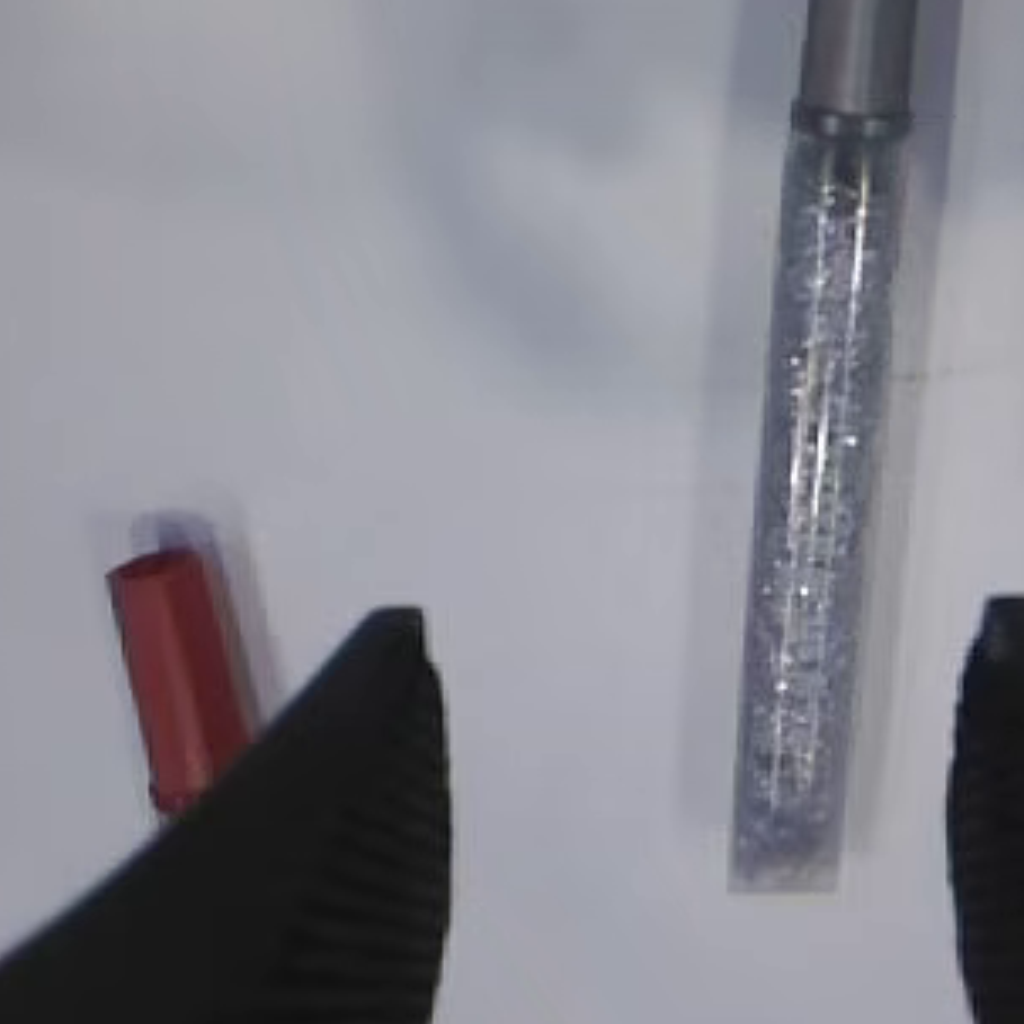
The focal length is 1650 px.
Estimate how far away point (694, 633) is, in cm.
21.3
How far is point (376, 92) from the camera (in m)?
0.203
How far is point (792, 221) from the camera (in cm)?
19.1
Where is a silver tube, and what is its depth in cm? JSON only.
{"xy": [839, 238], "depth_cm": 18.8}
